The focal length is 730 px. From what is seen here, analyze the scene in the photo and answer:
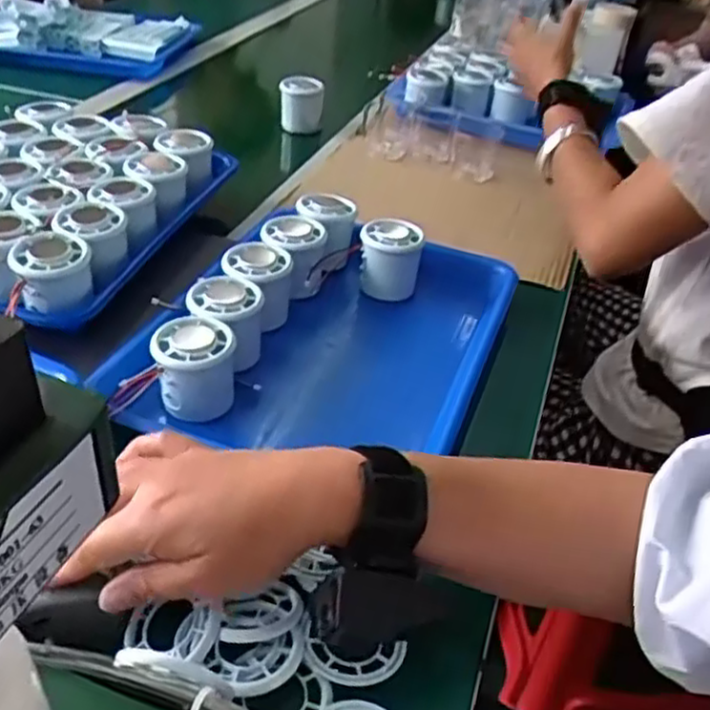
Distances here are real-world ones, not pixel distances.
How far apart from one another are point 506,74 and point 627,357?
0.46 metres

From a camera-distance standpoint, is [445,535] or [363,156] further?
[363,156]

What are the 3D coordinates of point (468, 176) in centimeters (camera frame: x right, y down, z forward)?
(14.8, -23.5, 96.0)

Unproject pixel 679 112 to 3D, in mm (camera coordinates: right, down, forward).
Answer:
(267, -200, 602)

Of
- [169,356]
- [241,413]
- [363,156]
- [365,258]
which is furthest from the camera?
[363,156]

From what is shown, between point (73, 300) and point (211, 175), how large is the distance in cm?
24.8

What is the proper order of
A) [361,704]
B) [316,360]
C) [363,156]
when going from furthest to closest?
1. [363,156]
2. [316,360]
3. [361,704]

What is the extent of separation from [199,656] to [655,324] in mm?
646

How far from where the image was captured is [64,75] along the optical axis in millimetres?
1091

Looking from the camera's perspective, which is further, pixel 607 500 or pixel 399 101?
pixel 399 101

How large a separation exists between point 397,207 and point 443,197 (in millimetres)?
66

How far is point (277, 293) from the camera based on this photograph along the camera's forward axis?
23.40 inches

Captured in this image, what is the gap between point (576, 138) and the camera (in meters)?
0.73

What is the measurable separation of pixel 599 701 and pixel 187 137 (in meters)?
0.96

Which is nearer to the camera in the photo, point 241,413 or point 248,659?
point 248,659

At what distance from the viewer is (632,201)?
642mm

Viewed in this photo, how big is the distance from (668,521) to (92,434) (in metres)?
0.29

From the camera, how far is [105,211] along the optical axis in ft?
1.97

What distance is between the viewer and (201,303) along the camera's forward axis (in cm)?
54.1

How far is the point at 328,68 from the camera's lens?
219.2 centimetres

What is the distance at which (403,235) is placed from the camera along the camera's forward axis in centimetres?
66.1

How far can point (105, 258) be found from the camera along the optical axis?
1.915 ft

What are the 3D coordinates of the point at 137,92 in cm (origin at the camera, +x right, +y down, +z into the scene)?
(-32.8, -39.7, 110.5)
